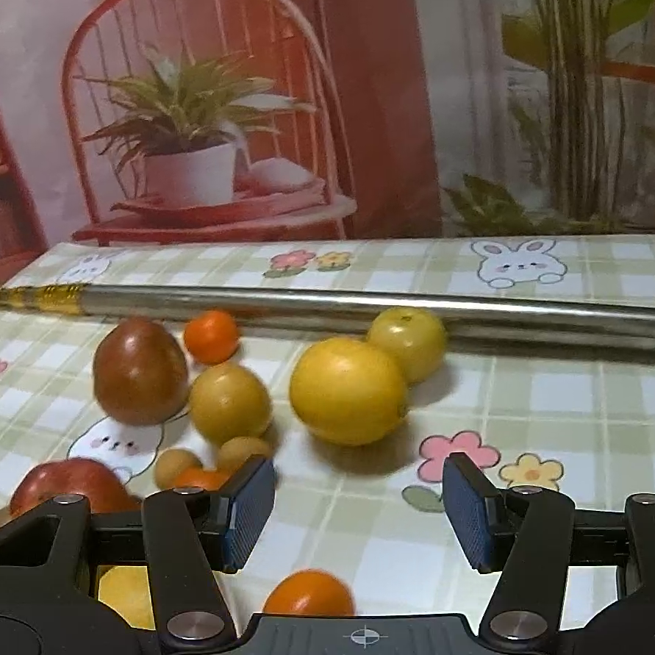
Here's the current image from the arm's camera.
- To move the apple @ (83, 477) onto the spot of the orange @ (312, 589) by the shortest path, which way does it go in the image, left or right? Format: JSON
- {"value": "right"}
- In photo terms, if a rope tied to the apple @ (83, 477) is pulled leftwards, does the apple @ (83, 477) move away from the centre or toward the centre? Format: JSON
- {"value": "away from the centre"}
